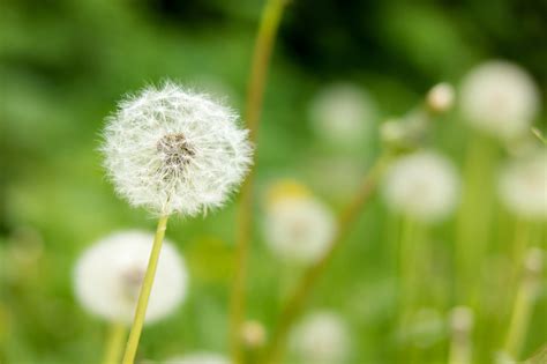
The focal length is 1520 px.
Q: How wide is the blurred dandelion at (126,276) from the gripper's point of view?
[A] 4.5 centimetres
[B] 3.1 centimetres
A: A
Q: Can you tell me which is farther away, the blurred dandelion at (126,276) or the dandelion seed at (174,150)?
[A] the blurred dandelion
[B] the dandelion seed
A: A
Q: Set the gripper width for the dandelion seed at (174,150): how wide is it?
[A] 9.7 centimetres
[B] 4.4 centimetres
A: B
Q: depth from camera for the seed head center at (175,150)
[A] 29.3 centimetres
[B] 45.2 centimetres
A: B
